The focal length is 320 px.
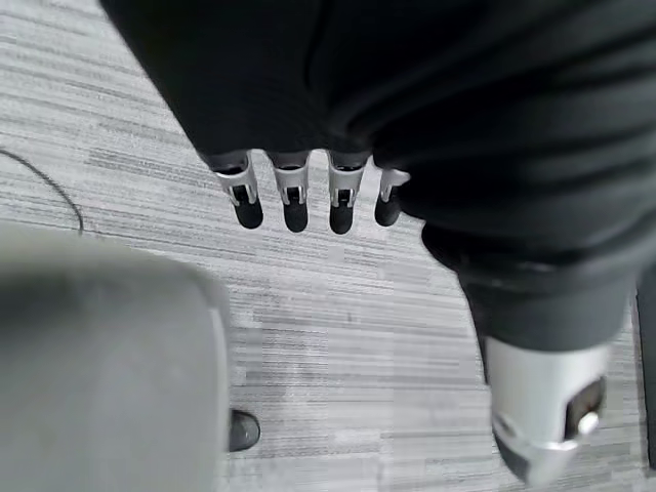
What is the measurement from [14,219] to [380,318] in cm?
67.6

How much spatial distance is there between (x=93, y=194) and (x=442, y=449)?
86.6 cm

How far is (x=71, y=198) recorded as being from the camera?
0.539 meters

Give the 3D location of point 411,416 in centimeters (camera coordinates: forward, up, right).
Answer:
(70.3, -33.6, 16.3)

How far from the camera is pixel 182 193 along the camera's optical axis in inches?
23.68

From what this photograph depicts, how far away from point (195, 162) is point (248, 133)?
616 mm

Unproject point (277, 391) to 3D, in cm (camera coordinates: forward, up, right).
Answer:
(60.8, -24.3, -11.4)

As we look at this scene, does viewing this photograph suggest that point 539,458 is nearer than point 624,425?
Yes

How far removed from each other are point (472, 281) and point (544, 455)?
37 mm

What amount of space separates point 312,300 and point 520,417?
605 mm

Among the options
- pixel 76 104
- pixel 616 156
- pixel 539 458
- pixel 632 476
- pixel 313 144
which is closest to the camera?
pixel 616 156

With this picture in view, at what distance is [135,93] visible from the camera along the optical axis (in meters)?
0.602

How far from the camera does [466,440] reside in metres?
0.748

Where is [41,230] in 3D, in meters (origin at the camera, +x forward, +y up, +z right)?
(0.518, 0.055, -0.482)

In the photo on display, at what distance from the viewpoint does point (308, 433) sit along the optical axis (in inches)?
24.32

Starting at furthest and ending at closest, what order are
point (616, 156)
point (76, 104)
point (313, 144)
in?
1. point (76, 104)
2. point (313, 144)
3. point (616, 156)

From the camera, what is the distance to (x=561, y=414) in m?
0.057

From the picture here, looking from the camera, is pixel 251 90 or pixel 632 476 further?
pixel 632 476

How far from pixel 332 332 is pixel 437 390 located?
290 mm

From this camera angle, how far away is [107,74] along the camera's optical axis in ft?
1.939

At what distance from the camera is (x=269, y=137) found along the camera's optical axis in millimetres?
84

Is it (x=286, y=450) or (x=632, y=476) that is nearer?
(x=286, y=450)

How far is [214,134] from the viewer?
0.085 meters
